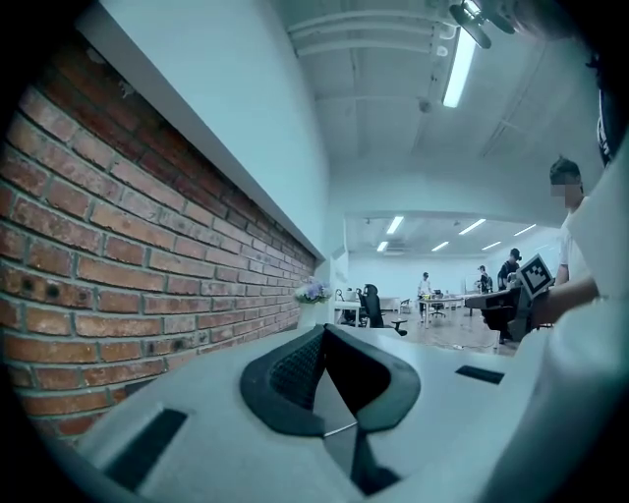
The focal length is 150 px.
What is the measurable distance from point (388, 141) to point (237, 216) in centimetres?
246.7

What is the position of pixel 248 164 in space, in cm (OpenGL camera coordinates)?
(-24.2, 30.2, -44.3)

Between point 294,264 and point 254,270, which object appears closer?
point 254,270

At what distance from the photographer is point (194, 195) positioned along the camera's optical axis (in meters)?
0.38

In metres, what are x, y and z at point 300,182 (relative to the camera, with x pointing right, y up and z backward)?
(-0.122, 0.471, -0.947)

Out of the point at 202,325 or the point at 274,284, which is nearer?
the point at 202,325

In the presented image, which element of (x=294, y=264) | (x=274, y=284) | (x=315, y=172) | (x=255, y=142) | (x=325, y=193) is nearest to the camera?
(x=255, y=142)

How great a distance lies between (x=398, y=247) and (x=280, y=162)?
5.10 metres

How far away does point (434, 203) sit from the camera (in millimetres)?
1736

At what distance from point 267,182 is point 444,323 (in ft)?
17.47

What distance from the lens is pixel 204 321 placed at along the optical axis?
16.07 inches

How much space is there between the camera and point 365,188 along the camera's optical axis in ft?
6.63

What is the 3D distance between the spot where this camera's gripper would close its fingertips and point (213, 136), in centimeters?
50.7

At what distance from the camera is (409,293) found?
15.077 ft

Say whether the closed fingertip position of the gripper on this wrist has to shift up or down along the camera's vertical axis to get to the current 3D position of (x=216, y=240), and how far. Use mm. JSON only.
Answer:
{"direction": "up", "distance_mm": 96}

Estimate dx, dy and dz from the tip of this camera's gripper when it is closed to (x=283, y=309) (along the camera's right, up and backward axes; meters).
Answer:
(-0.252, -0.358, -0.882)

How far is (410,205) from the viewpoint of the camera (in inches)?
71.24

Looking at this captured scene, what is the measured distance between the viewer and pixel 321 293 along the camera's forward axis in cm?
60.9

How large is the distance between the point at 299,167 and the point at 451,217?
2345 millimetres

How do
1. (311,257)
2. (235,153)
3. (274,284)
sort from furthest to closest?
(311,257), (274,284), (235,153)

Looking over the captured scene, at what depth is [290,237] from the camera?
1124mm

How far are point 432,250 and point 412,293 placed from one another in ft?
5.86

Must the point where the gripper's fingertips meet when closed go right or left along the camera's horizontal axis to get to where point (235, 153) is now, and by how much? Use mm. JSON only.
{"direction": "left", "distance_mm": 266}

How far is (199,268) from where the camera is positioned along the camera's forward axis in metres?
0.41

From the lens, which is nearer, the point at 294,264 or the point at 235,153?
the point at 235,153

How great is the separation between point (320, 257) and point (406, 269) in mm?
4380

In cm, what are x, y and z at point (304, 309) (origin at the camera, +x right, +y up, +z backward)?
(-6.3, -26.2, -63.8)
